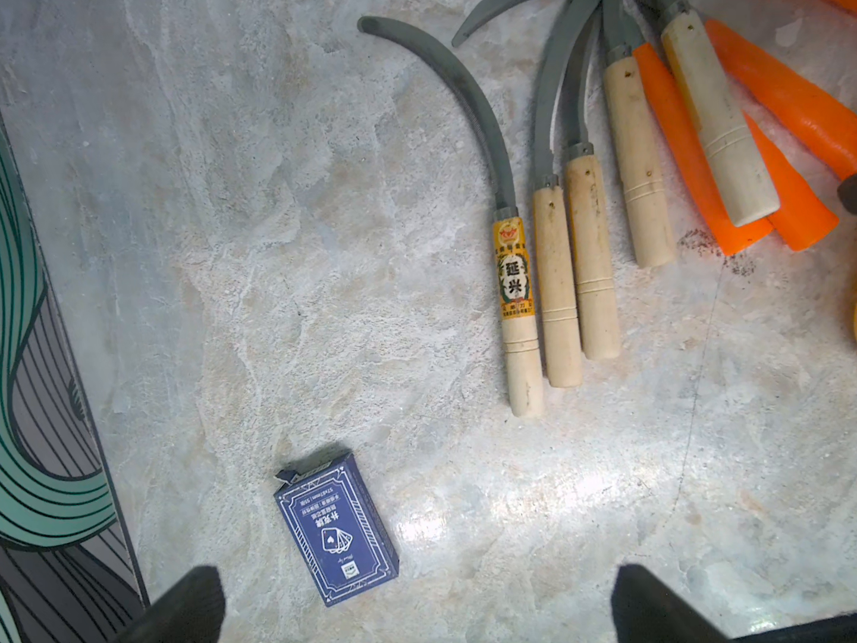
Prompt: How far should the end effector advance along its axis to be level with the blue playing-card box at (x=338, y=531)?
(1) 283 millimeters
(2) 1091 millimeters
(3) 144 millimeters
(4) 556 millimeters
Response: 3

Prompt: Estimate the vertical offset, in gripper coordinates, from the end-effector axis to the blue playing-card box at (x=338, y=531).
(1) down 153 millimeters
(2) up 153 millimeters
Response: 1

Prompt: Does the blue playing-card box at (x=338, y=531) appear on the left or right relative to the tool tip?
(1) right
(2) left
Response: 2

